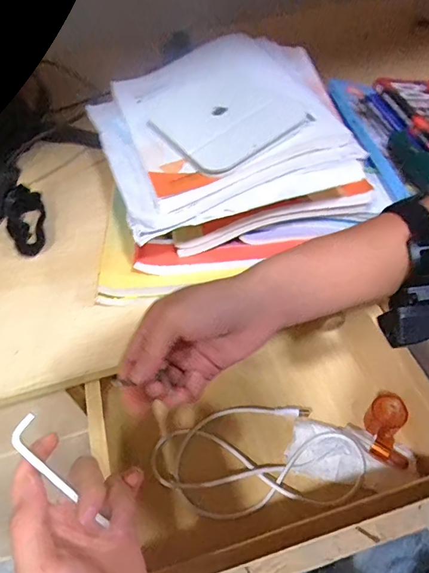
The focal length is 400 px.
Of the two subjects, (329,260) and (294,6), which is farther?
(294,6)

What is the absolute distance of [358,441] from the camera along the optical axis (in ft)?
1.458

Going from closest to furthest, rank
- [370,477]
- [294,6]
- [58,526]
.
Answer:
[58,526] < [370,477] < [294,6]

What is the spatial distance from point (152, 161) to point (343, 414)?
14.17 inches

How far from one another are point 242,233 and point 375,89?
0.299 metres

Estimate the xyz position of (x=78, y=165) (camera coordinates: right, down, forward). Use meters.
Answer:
(-0.197, -0.174, 0.583)

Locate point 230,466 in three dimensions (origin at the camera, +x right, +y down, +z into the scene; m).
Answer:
(0.018, 0.202, 0.454)

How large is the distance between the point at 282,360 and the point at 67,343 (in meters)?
0.264

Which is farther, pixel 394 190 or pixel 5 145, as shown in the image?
pixel 5 145

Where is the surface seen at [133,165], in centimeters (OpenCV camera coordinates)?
(-8.1, -12.1, 40.4)

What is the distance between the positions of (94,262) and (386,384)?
37.8 centimetres

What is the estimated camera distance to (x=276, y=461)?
1.473 feet

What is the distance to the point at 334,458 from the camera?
44.4cm

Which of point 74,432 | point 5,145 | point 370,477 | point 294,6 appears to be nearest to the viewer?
point 370,477

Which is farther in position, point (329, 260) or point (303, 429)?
point (303, 429)

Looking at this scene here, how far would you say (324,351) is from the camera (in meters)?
0.527

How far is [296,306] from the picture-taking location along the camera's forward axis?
307mm

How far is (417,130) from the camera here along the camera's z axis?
0.466 m

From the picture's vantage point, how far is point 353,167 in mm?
357

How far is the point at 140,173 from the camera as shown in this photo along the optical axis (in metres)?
0.394

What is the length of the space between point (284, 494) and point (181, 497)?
111mm

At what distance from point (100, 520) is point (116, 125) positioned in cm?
39.7

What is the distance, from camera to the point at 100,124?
478 mm
